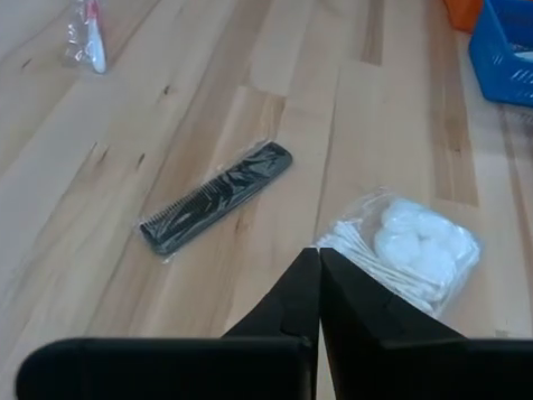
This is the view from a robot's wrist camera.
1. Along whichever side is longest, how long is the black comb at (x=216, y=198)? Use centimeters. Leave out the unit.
12.7
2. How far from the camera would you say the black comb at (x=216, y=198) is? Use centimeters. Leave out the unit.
26.3
